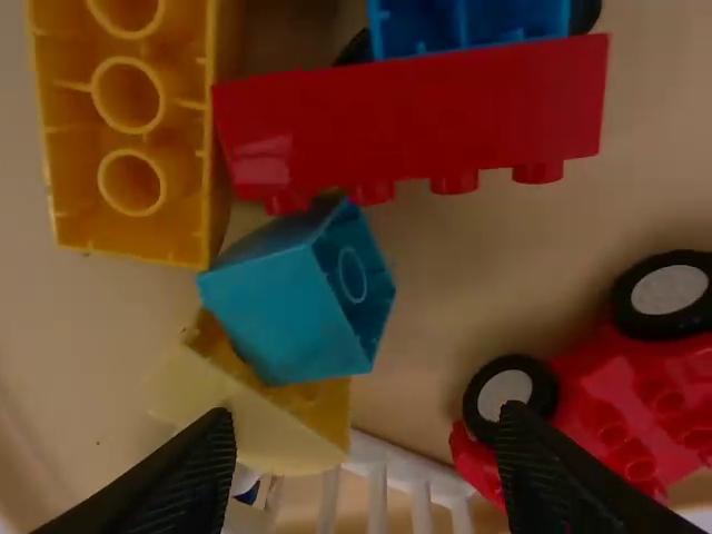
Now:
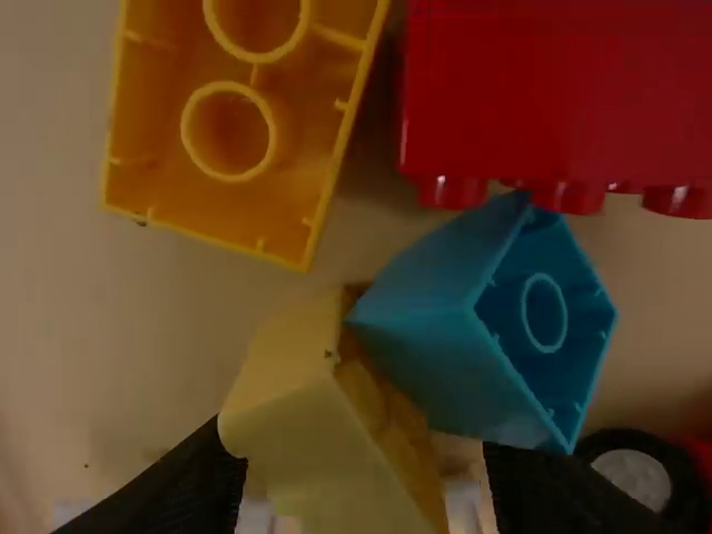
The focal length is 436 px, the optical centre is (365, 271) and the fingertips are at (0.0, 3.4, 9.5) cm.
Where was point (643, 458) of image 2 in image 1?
[515, 373]
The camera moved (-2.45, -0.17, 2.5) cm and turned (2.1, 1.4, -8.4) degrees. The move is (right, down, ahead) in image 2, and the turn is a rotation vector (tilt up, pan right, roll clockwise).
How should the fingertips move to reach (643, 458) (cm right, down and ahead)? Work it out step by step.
Same point in image 1: (515, 373)
Lens distortion: small
Without the rotation = (515, 373) rotated by (-2.1, -1.4, 8.4) degrees = (487, 409)
Parallax in x = 487 - 643 = -156 px
Pixels from centre = 487 - 365 = 122 px
Depth = (focal length * move right - pixels from centre * move ahead) / parallax = (436 * (-2.45) - 122 * 2.5) / (-156) = (-1068.2 - 305) / (-156) = -1373.2 / (-156) = 8.8 cm
Right of the camera = (x - centre x) * depth / focal length = (643 - 365) * 8.8 / 436 = 5.6 cm
Down from the camera = (y - centre y) * depth / focal length = (458 - 271) * 8.8 / 436 = 3.8 cm
Offset = (right, down, depth) - fingertips = (5.6, 3.8, 8.8) - (0.0, 3.4, 9.5) = (5.6, 0.4, -0.7) cm
If I closed now, would that point be between the fingertips? no
